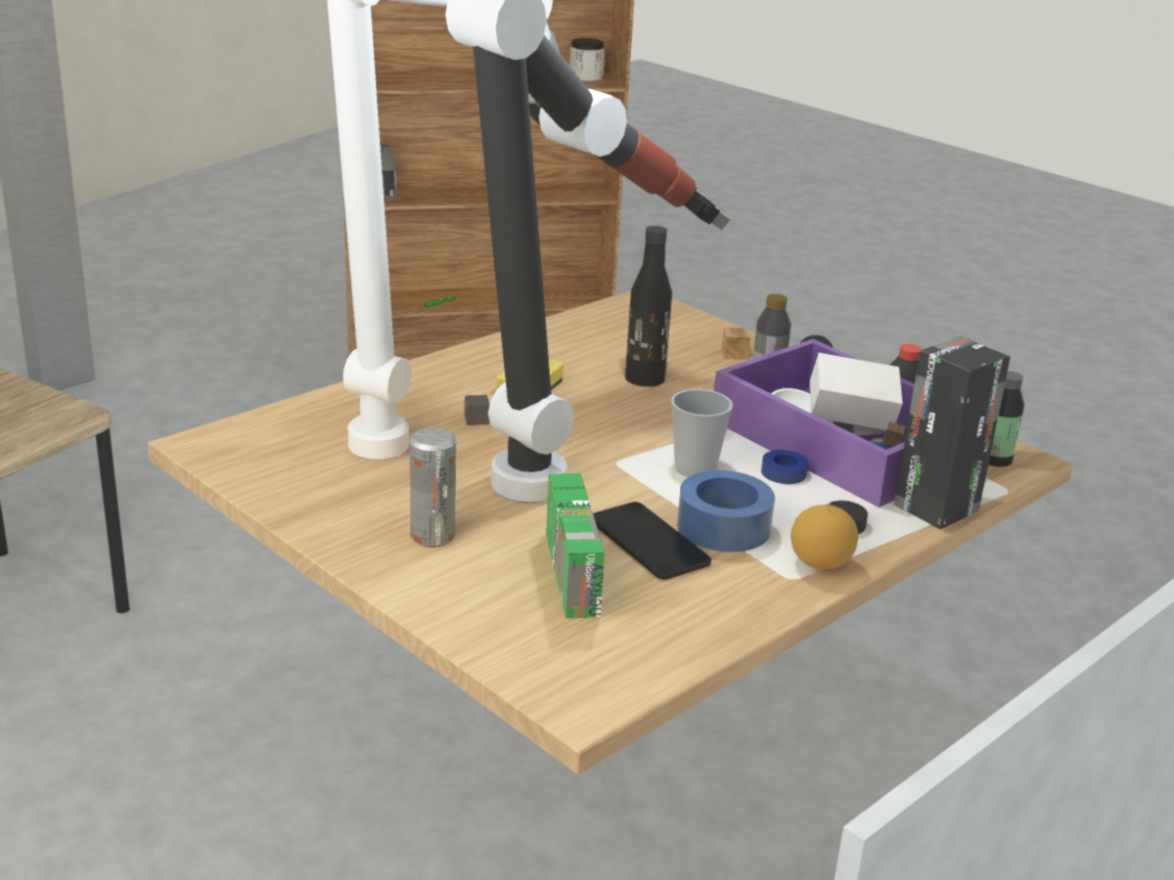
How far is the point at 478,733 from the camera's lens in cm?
274.7

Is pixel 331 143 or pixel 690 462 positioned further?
pixel 331 143

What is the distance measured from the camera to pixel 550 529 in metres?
1.685

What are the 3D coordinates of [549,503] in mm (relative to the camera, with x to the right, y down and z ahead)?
(-44, 74, 1688)

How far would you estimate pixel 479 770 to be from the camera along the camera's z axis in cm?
265.6

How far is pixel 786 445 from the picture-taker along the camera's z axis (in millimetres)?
1924

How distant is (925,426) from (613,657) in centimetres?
51.6

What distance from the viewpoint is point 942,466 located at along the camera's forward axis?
5.761 feet

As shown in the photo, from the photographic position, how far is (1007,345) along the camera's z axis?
4.575 metres

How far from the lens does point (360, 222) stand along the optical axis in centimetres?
171.6

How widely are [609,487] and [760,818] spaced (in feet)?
3.287

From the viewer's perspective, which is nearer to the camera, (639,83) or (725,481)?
(725,481)

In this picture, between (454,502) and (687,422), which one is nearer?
(454,502)

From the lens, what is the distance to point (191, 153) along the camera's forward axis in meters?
5.697

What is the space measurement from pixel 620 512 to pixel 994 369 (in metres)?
0.478

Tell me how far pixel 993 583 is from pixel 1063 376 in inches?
50.70

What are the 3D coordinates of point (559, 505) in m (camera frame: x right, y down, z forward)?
(-0.031, 0.073, 1.624)
